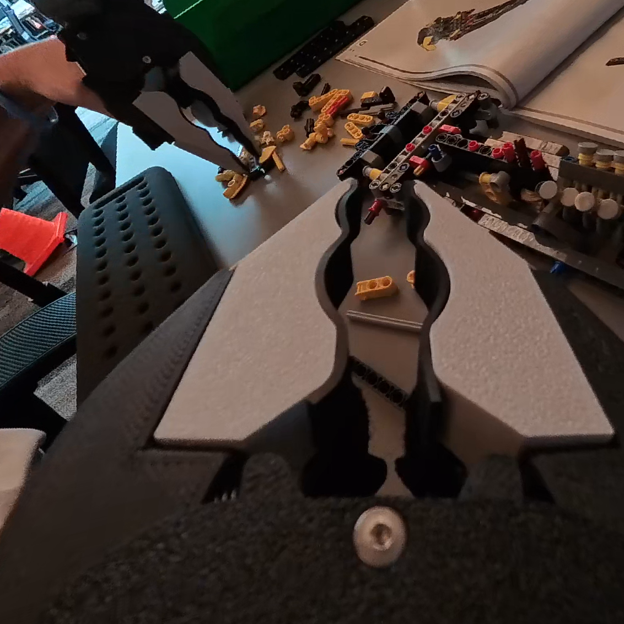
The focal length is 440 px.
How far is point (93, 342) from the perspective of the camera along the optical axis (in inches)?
12.61

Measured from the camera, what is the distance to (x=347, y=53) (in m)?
0.435

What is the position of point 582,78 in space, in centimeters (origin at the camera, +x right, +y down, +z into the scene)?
(16.6, -14.4, 22.8)

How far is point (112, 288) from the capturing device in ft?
1.161

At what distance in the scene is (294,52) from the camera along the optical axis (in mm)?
525

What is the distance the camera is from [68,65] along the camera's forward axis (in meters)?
0.372

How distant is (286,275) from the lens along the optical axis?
9.6 cm

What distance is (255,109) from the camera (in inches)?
18.25

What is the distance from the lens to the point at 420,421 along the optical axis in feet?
0.621

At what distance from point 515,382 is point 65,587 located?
62 millimetres

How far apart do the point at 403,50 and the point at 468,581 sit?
42.8cm

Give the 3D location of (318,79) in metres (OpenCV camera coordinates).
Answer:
(0.007, -0.244, 0.432)

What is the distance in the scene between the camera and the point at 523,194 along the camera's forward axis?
0.657 feet

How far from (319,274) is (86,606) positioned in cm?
5.9

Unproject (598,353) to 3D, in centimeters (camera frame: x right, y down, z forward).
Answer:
(4.9, 0.7, 7.1)
